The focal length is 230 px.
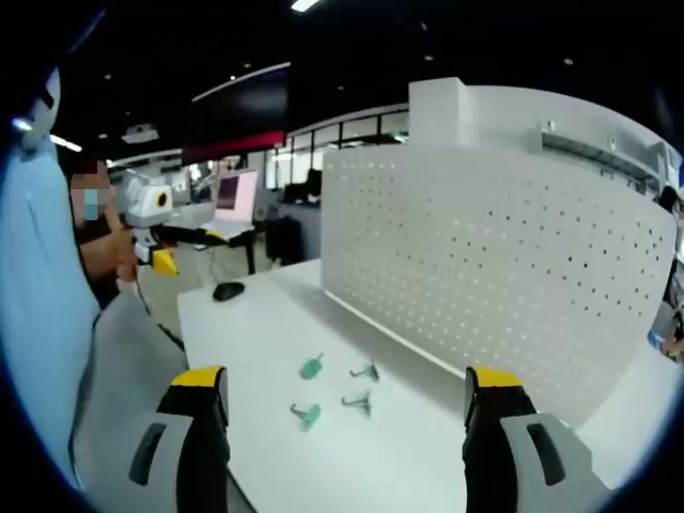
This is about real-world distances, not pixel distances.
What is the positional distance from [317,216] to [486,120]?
2.332m

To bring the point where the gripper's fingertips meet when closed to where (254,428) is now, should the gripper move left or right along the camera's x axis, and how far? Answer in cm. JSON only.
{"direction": "left", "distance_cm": 13.7}

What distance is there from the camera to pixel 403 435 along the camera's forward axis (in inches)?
9.39

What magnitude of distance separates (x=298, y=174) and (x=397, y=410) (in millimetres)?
5869

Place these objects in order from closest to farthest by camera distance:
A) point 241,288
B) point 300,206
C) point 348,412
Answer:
point 348,412 < point 241,288 < point 300,206

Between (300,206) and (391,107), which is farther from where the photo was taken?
(391,107)

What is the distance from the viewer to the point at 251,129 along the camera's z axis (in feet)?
2.166

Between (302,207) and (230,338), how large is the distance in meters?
2.323

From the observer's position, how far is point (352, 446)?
22.5 cm

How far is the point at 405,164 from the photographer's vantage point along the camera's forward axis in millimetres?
345

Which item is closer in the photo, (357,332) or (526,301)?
(526,301)

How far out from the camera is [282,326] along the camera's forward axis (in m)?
0.467

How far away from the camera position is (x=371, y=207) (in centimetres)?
42.8

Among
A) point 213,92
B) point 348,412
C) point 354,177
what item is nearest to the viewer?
point 348,412

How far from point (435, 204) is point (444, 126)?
2562 millimetres

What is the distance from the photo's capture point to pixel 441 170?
30.0 cm

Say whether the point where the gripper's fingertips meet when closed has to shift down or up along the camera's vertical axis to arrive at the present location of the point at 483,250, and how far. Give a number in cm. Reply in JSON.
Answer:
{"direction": "up", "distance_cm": 7.5}

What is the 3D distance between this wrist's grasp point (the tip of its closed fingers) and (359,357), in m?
0.291

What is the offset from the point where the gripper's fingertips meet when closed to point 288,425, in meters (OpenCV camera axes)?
(-0.091, 0.169, 0.121)

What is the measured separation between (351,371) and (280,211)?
287.9 centimetres

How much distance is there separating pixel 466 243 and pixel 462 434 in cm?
28.6

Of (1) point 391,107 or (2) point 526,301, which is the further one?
(1) point 391,107

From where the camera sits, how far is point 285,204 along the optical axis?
9.222ft

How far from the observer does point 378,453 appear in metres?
0.213

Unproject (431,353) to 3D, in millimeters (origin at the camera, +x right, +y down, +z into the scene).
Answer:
(162, 168, 385)

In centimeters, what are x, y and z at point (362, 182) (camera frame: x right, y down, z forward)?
(3.4, -16.3, 43.0)

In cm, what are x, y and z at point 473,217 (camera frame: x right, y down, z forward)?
(18.2, -6.6, 28.0)
